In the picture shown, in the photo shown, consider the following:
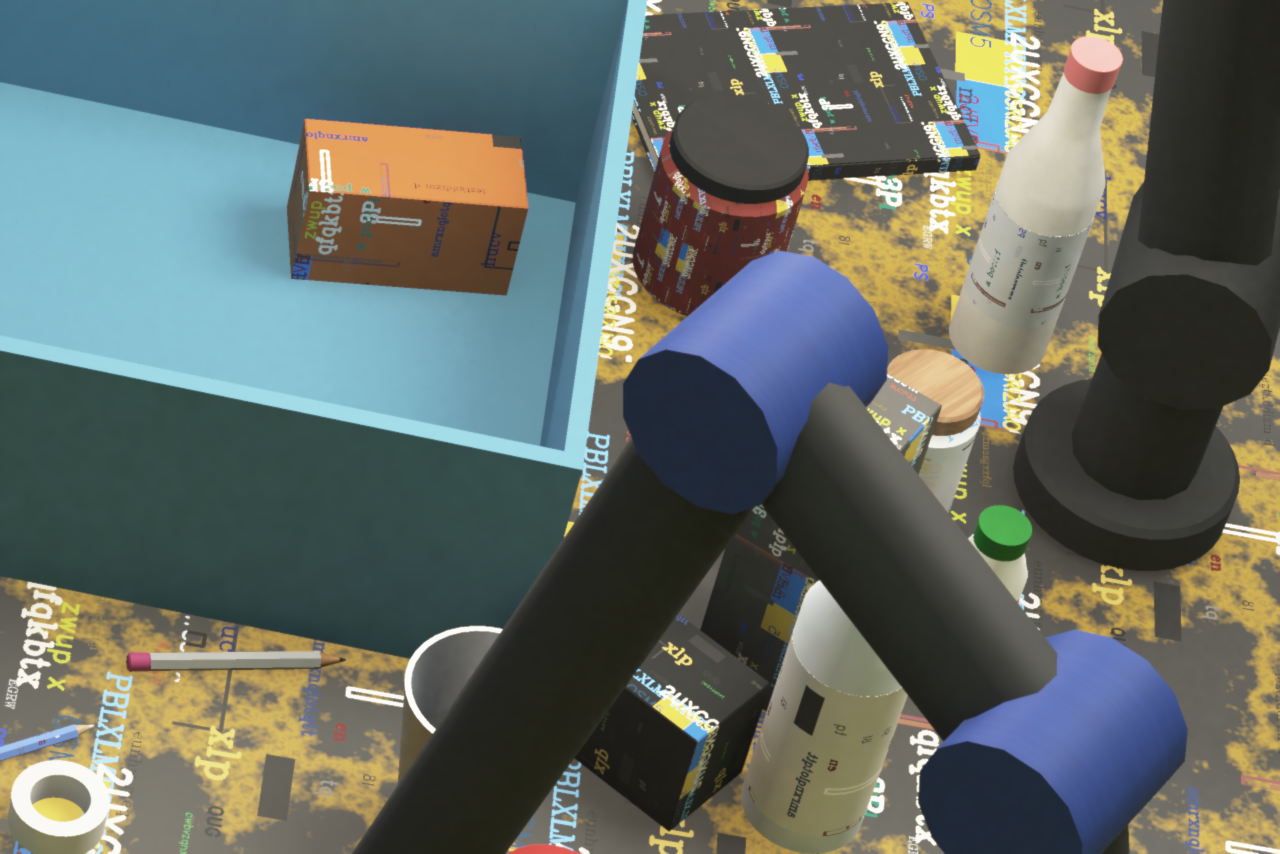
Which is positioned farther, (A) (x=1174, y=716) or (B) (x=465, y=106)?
(B) (x=465, y=106)

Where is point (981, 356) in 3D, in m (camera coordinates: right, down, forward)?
(0.204, -0.042, 2.994)

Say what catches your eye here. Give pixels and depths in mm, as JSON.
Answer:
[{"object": "pencil", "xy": [229, 661], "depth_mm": 2709}]

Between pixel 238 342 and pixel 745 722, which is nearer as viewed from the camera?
pixel 745 722

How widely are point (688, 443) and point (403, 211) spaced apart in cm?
88.9

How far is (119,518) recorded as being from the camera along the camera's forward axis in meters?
2.690

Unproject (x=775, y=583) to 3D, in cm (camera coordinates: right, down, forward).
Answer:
(7.3, 8.4, 271.1)

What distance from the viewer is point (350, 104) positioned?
2.988m

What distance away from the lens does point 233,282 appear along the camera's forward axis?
292.1 centimetres

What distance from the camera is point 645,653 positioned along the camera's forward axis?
217.9cm

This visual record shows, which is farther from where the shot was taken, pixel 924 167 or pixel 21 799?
pixel 924 167

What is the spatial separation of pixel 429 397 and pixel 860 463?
2.945 ft

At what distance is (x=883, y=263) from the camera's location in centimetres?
304.7

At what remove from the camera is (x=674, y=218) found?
293.3cm

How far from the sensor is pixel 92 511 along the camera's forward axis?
8.820ft

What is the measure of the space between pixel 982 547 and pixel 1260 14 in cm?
33.1

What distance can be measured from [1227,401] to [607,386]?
0.367m

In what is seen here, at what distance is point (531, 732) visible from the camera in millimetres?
2213
